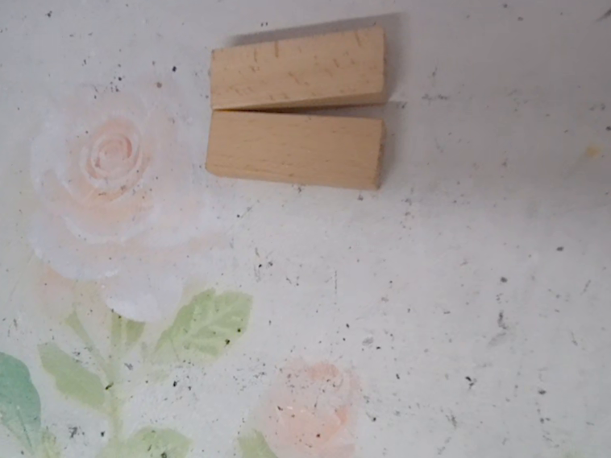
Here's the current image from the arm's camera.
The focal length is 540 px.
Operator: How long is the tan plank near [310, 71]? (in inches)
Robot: Around 2.9 inches long.
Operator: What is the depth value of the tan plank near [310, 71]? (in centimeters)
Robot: It's roughly 22.2 centimeters from the lens.
